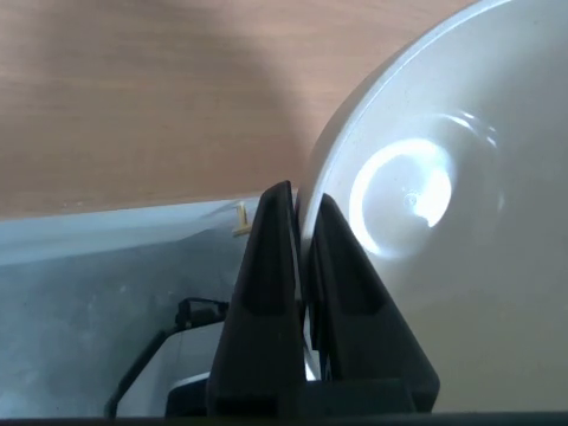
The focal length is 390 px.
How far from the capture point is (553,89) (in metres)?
0.154

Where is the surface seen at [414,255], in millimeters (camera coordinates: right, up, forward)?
(60, -20, 183)

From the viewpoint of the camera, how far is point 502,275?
0.179 meters

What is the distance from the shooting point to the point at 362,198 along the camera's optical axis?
168 millimetres

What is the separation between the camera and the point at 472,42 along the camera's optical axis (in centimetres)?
13.4

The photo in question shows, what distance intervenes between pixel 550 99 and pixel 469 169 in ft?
0.128

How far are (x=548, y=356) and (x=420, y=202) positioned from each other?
81mm

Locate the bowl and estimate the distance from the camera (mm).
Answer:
[483, 213], 182 mm

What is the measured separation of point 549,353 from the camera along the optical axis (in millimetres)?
163

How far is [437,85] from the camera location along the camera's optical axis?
0.149 metres

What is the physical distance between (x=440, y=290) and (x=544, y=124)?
82 millimetres

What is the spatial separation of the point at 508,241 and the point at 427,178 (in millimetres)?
48

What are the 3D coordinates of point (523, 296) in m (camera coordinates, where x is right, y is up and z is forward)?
(0.105, -0.037, 0.175)

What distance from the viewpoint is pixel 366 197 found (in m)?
0.169

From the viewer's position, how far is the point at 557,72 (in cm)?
14.9
